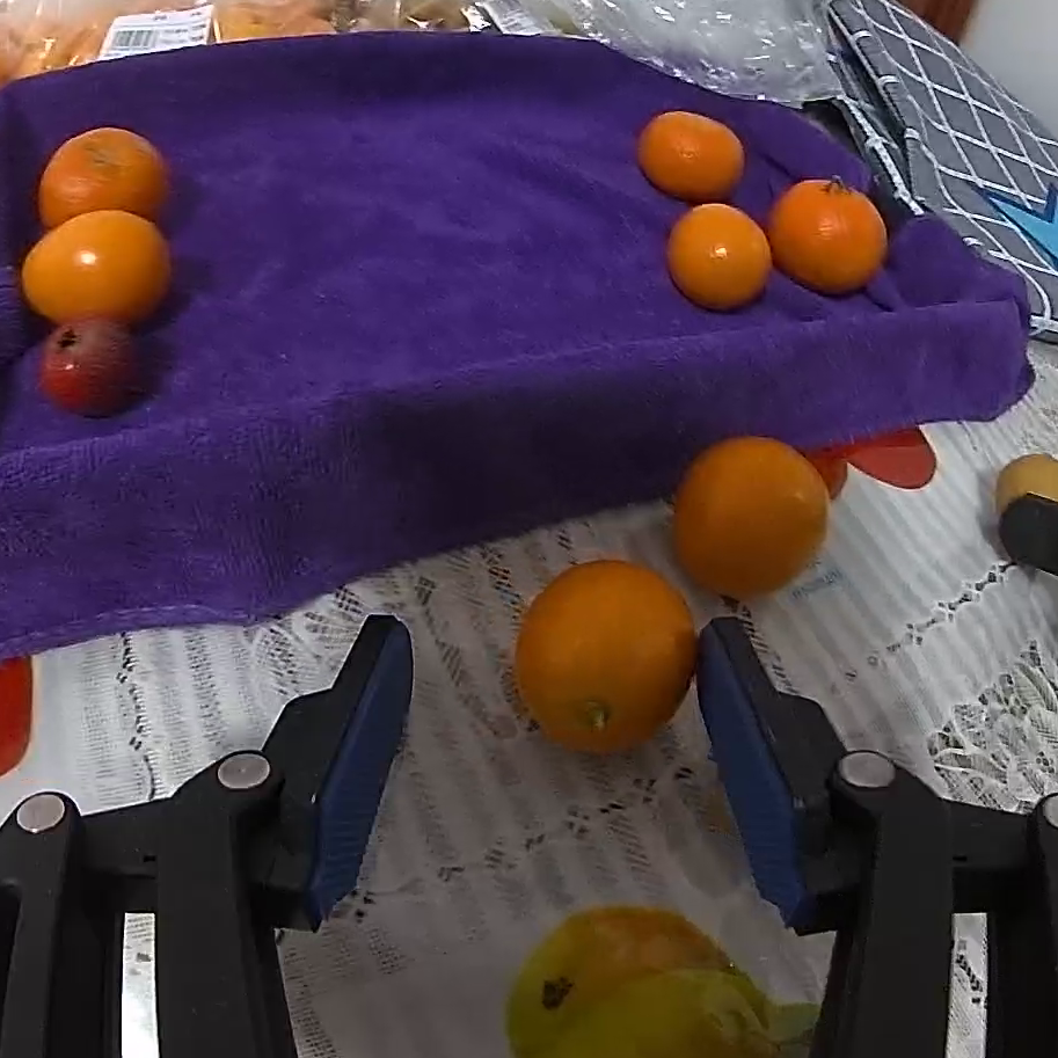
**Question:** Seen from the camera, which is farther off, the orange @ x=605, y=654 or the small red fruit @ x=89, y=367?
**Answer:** The small red fruit.

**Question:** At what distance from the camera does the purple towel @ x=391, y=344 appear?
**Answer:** Around 0.176 m.

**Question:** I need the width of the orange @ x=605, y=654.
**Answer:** Around 0.029 m.

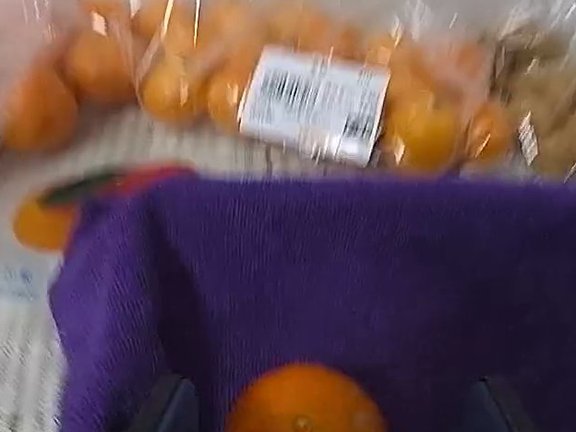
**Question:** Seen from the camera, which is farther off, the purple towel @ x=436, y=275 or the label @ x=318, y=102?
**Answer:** The label.

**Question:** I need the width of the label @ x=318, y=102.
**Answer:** Around 0.058 m.

